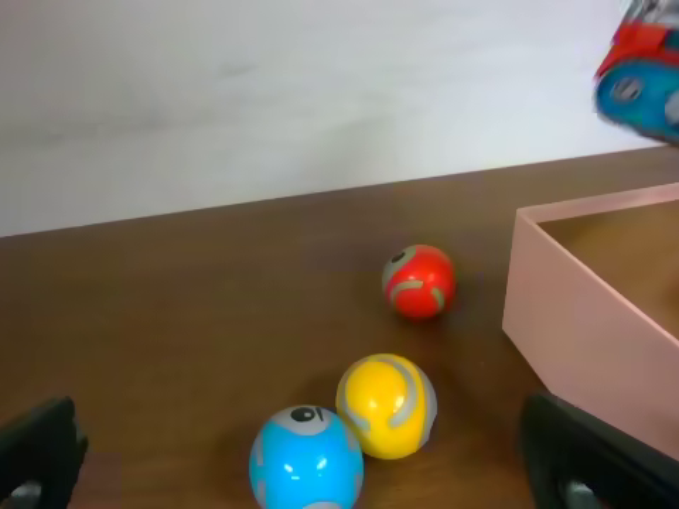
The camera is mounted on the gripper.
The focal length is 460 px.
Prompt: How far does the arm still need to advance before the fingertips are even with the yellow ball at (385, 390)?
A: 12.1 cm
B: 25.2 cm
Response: A

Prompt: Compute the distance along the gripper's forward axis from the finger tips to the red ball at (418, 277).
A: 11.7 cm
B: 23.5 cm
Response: B

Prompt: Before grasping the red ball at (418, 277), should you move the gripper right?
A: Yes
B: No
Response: A

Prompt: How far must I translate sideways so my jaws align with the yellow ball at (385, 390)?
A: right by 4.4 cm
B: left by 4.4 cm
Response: A

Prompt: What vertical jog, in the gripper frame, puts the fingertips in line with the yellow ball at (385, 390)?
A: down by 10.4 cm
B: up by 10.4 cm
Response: A

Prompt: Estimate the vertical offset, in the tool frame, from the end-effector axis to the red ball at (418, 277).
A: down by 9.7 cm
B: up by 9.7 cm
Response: A

